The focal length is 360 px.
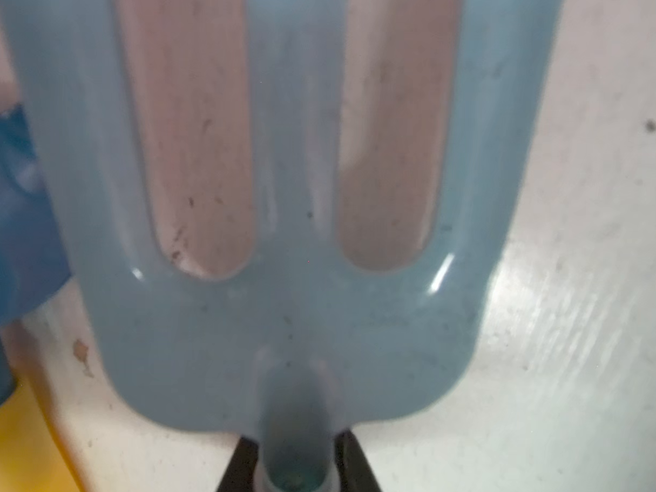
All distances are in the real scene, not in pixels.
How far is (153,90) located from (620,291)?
93 mm

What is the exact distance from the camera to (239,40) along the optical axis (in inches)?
2.16

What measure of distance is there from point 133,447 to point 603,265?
0.117 meters

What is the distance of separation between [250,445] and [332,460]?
0.020 m

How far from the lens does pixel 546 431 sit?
0.313 feet

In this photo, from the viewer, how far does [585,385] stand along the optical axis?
8.8 centimetres

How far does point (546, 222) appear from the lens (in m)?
0.070

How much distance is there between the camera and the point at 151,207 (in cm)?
6.5

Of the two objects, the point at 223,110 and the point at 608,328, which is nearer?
the point at 223,110

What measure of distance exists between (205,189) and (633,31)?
0.070 metres

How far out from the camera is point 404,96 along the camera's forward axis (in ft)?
0.197

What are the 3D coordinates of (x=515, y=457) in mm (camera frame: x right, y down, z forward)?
(48, 52, 99)

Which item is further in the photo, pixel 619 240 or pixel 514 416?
pixel 514 416

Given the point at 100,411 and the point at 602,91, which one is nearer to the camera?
the point at 602,91

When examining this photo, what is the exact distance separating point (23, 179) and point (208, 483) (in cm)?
8.9

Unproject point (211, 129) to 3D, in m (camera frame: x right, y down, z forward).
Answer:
(-0.020, -0.018, 0.060)

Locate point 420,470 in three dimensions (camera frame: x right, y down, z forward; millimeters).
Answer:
(25, 57, 102)

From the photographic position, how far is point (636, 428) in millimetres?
96

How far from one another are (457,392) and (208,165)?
0.242 ft

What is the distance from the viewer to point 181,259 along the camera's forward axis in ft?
0.229

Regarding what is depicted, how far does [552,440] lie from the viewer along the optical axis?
0.097m
